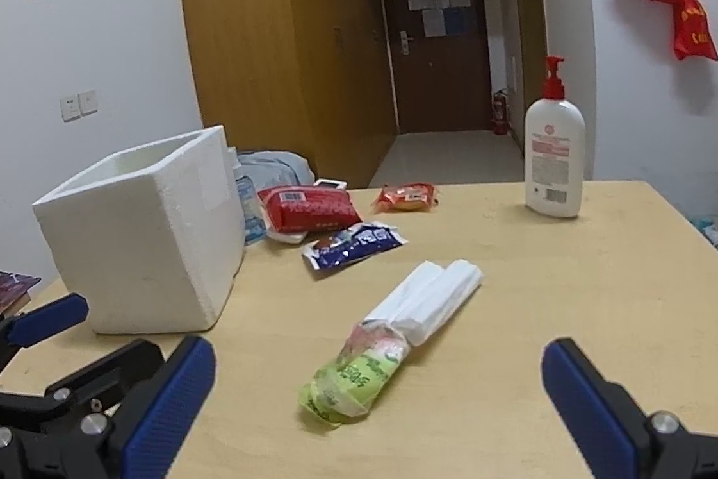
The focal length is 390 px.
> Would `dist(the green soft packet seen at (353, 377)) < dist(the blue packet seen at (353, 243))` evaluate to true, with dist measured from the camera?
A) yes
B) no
A)
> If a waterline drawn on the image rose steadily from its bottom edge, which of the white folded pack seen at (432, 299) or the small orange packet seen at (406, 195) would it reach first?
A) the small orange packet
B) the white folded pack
B)
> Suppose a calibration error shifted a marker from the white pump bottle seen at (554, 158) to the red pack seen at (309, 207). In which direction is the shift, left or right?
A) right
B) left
B)
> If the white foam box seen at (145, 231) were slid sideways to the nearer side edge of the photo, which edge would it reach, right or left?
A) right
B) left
B)
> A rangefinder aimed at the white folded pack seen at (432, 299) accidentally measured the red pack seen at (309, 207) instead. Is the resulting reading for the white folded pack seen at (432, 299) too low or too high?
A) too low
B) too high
B)
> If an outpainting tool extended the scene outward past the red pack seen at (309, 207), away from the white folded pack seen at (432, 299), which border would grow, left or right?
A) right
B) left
B)
